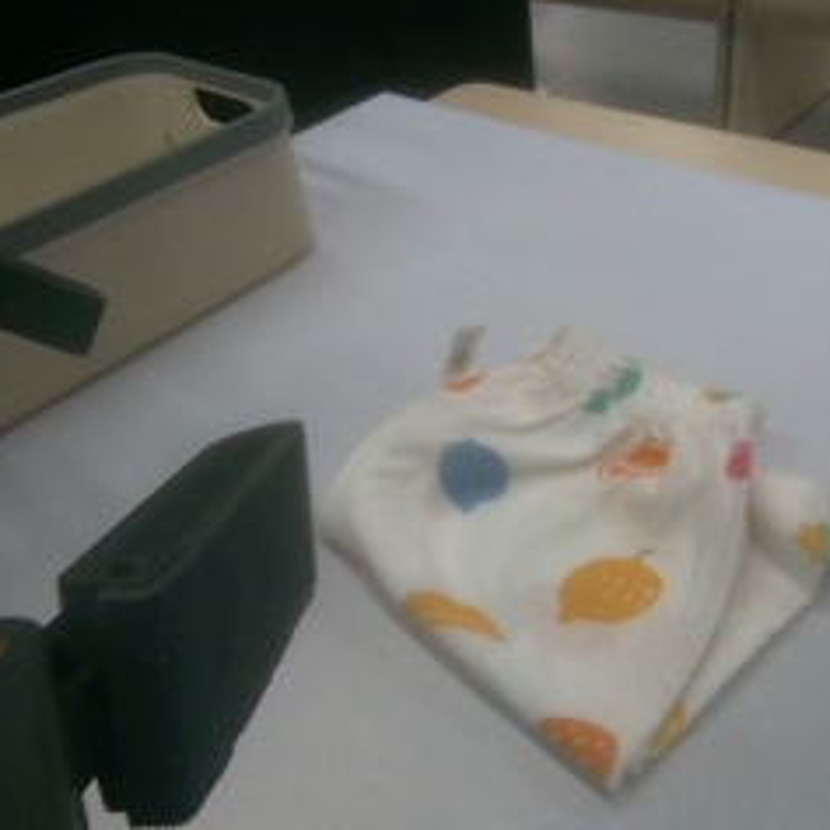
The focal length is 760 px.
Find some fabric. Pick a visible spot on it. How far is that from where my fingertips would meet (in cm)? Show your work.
Where the fingertips would meet: pixel (591, 454), depth ≈ 11.2 cm
Fabric: pixel (555, 513), depth ≈ 27.9 cm
Forward = object depth − fingertip depth = 27.9 − 11.2 = 16.7 cm
Right of the fingertips ≈ 0.0 cm
Down from the fingertips ≈ 3.1 cm
Distance = √(forward² + right² + down²) = √(16.7² + 0.0² + 3.1²) = 17.0 cm
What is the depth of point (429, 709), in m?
0.236
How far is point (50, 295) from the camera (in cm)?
25.6
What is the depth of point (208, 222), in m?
0.392
